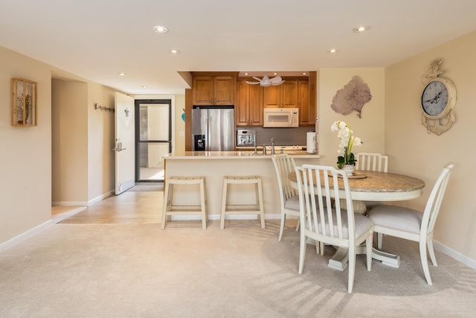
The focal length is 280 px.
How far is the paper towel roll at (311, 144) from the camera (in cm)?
388.9
